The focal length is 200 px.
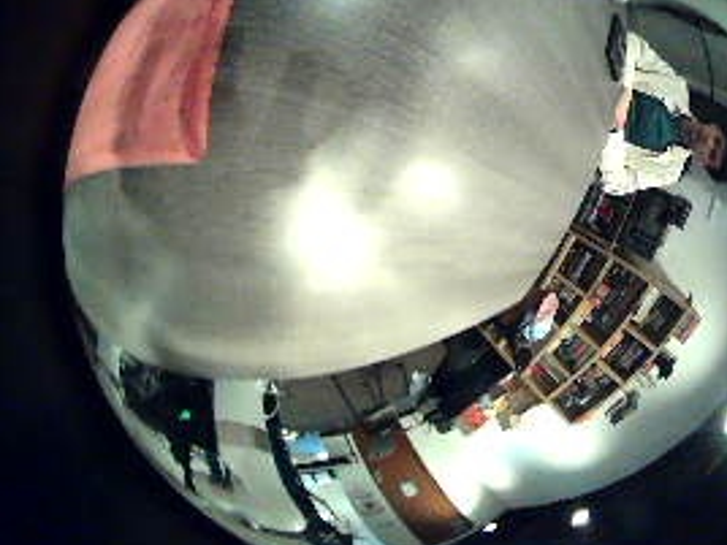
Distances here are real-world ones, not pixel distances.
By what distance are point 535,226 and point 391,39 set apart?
288mm

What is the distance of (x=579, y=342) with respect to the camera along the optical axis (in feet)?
3.617

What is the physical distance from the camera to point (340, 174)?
0.124m

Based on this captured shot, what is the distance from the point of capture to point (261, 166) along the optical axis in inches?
4.38

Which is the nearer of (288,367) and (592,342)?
(288,367)

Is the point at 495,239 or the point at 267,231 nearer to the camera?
the point at 267,231

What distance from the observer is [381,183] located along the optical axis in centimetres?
13.3

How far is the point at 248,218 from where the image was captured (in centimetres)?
13.0

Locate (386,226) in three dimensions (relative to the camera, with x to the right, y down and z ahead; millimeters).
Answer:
(17, -36, 157)

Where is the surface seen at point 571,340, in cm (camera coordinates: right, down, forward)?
(169.1, 74.9, 118.0)

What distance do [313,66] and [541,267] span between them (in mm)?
453

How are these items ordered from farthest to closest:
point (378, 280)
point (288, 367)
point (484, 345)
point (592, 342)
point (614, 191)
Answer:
point (484, 345) → point (592, 342) → point (614, 191) → point (288, 367) → point (378, 280)

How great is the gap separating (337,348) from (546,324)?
4.738 feet

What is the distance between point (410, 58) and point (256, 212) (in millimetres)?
140

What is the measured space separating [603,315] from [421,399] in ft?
7.363

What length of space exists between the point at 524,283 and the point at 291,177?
40.6 cm

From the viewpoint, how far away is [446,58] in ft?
0.254

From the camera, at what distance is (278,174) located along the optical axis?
0.117m

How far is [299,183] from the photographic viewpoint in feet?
0.402

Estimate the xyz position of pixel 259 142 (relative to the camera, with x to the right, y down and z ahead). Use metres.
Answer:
(-0.066, -0.069, 0.102)

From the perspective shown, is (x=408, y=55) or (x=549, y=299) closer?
(x=408, y=55)

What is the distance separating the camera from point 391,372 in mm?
2274

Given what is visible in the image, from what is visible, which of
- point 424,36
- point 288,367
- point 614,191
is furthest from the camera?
point 614,191
